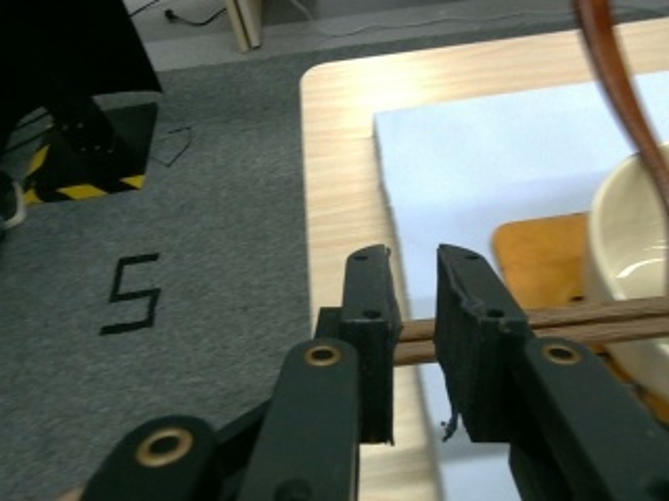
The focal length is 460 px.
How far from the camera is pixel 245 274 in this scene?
1.054 m

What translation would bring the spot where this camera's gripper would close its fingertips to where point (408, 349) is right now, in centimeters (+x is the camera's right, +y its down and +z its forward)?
(0.2, 2.1, 1.9)

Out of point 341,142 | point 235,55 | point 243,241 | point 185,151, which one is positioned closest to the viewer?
point 341,142

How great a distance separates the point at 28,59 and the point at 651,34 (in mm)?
1226

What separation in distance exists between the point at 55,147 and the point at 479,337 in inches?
61.45

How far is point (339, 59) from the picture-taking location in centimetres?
150.1

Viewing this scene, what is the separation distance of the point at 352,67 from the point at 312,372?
1.214 feet

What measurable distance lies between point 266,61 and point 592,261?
1.553 m

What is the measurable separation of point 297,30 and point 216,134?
57.7cm

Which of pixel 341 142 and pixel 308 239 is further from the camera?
pixel 341 142

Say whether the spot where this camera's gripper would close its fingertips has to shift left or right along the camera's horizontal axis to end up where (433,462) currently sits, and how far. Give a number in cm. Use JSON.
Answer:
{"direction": "right", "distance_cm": 2.6}

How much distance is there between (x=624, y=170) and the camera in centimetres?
17.9

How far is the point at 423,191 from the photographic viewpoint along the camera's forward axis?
27.7 centimetres

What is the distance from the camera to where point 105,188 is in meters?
1.268

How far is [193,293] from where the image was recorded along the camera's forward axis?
1045 millimetres

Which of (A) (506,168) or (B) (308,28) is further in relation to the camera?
(B) (308,28)

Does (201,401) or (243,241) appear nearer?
(201,401)

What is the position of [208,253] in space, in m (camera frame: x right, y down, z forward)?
(-0.296, 0.008, 1.102)

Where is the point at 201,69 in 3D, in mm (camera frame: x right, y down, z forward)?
(-440, -605, 1558)

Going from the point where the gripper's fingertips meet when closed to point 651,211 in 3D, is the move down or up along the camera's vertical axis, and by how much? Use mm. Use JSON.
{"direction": "up", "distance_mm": 26}

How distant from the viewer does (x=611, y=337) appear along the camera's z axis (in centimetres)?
13.3

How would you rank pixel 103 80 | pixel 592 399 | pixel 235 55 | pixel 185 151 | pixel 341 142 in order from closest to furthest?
pixel 592 399, pixel 341 142, pixel 103 80, pixel 185 151, pixel 235 55

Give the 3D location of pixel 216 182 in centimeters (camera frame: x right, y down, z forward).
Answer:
(-31.0, -18.0, 123.6)

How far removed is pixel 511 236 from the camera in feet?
0.801

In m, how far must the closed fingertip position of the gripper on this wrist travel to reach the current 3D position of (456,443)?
0.118

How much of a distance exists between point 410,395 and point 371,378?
160 mm

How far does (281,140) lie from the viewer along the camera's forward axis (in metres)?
1.298
